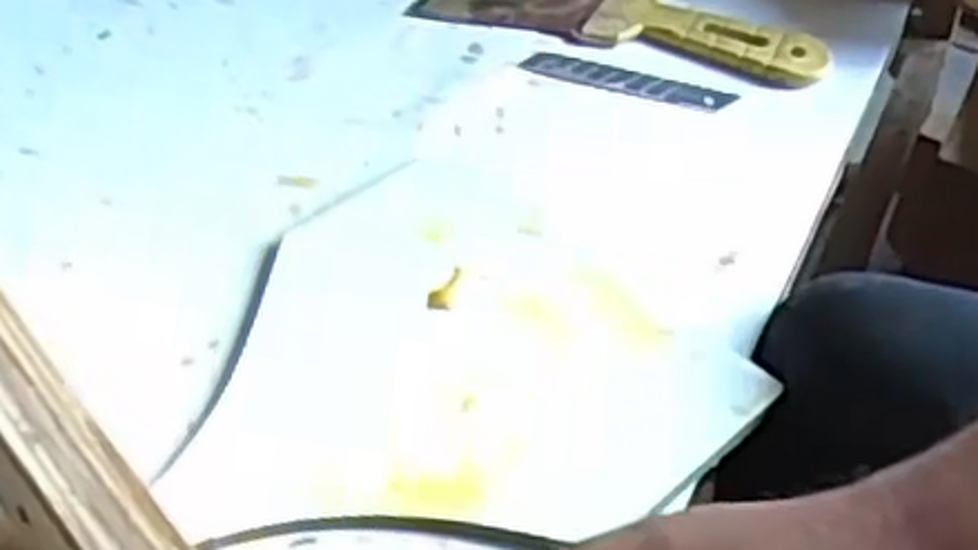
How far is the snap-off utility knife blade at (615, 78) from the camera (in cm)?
63.6
